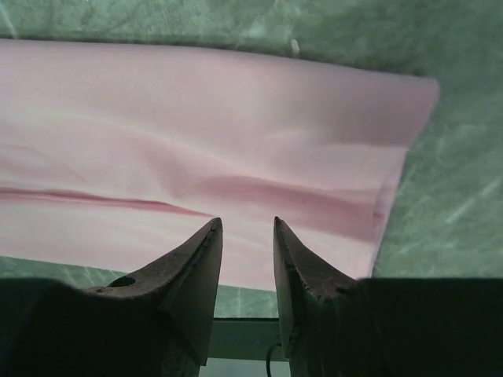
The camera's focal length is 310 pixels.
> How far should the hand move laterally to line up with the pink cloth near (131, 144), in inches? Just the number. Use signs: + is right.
-3.2
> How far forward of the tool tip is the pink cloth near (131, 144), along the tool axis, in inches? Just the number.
2.9
